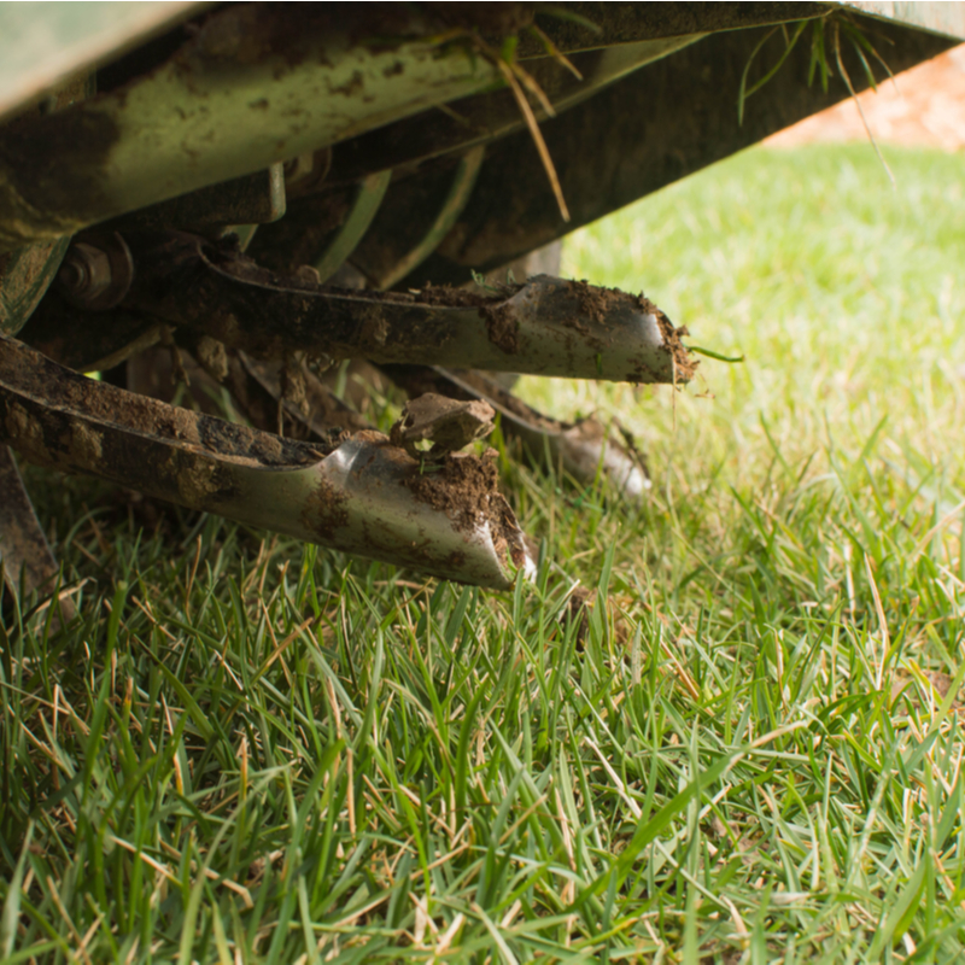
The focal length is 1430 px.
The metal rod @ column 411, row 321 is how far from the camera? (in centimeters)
Roughly 38.5 centimeters

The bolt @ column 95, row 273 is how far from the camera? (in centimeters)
Roughly 39.9 centimeters

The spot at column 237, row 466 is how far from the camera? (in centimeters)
Roughly 34.2 centimeters

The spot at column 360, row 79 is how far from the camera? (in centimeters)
Roughly 27.2 centimeters

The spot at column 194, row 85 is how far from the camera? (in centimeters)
Roughly 27.7 centimeters

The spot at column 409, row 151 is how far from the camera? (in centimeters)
Roughly 43.1 centimeters

